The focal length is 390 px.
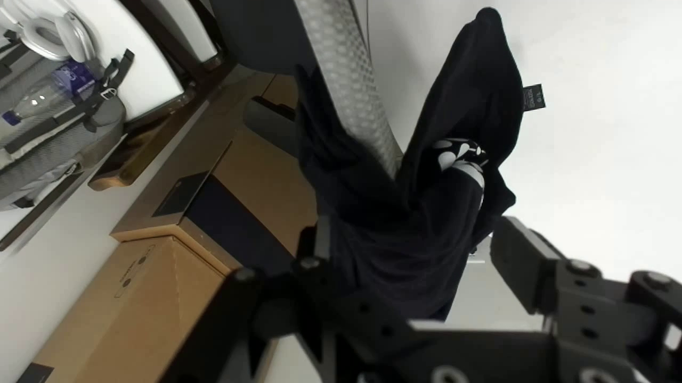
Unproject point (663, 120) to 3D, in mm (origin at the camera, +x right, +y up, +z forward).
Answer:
(370, 82, 449)

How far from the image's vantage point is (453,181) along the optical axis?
0.248m

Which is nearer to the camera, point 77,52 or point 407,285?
point 407,285

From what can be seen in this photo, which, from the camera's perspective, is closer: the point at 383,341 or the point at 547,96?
the point at 383,341

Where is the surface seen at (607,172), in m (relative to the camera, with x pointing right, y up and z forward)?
(0.352, 0.027, 0.517)

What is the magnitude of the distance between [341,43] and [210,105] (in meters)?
1.486

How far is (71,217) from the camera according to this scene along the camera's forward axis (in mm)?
1043

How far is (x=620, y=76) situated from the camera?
42.9 cm

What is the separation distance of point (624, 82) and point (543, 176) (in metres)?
0.160

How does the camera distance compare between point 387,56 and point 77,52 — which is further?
point 77,52

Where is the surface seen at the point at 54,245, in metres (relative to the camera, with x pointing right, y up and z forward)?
(-0.734, -0.137, 1.001)

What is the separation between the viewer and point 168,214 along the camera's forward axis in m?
1.000

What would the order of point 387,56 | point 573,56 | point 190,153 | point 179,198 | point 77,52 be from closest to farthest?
point 573,56
point 387,56
point 77,52
point 179,198
point 190,153

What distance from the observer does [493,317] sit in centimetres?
96.7

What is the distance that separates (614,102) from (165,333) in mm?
984

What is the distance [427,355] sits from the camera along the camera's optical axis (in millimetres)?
77

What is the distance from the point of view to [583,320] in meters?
0.091

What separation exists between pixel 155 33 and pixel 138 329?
2.167ft

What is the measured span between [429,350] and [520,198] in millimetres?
576

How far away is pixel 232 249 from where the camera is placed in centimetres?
108.5

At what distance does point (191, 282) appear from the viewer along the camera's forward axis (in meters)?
1.013

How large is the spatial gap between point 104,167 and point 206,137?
38.5 cm

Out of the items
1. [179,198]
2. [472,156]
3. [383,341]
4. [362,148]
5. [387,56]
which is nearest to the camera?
[383,341]
